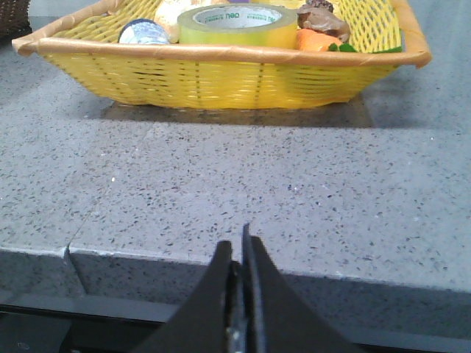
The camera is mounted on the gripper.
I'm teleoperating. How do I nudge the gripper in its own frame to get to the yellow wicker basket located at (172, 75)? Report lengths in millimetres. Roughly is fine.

left 49, up 41 and forward 179

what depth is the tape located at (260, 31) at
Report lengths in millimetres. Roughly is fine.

299

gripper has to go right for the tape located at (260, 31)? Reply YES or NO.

YES

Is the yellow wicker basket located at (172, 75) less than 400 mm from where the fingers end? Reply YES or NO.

YES

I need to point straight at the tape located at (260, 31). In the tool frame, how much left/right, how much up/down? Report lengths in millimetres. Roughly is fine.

right 18 and up 71

